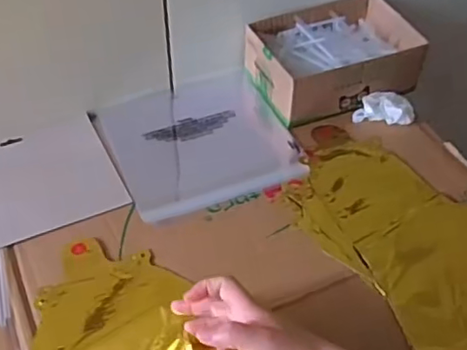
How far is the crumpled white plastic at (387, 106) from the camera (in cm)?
70.7
